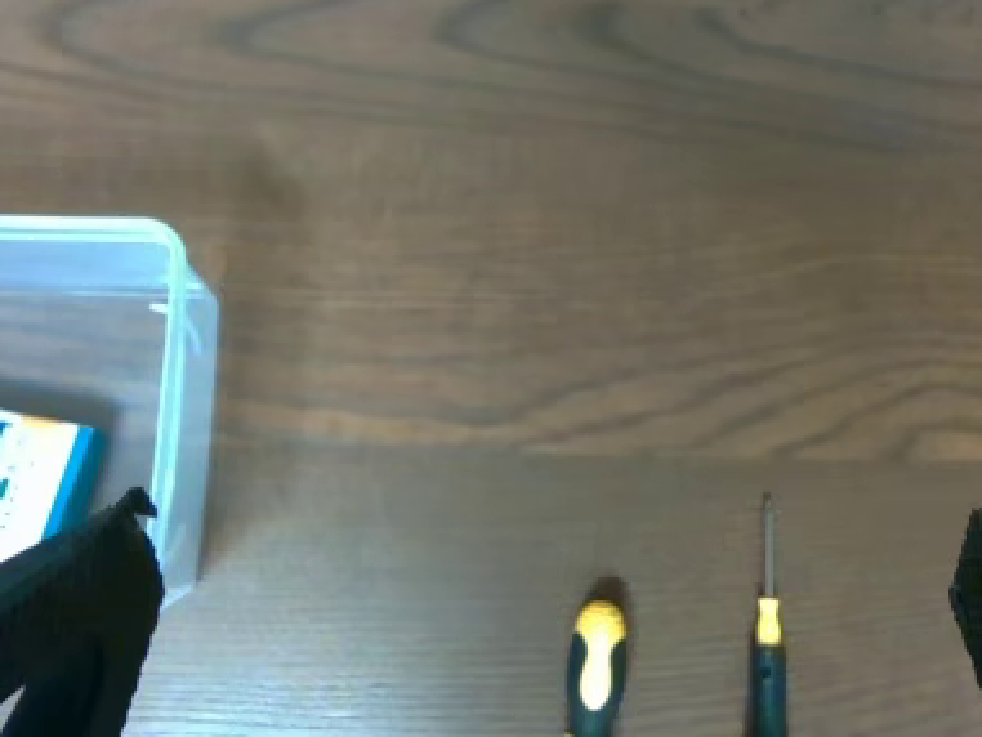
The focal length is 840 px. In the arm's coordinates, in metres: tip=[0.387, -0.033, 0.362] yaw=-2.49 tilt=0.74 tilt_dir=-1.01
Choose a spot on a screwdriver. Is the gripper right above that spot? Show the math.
Screwdriver: at (771, 642)
Where the gripper would land: (496, 542)
Offset right in the image ≈ 0.144 m
Offset up in the image ≈ -0.050 m
Image right, in the arm's axes = (cos(yaw), sin(yaw)) = (cos(-2.49), sin(-2.49)) = (-0.795, -0.606)
Image up, in the arm's axes = (-sin(yaw), cos(yaw)) = (0.606, -0.795)
Move = offset right · image right + offset up · image up = 0.144 · (-0.795, -0.606) + (-0.050) · (0.606, -0.795) = (-0.145, -0.048) m
Goal = tip + move = (0.387, -0.033) + (-0.145, -0.048) = (0.242, -0.081) m
Distance to move = √((-0.145)² + (-0.048)²) = 0.153 m
Lined up (within 0.02 m)? 0.153 ≥ 0.02, so no
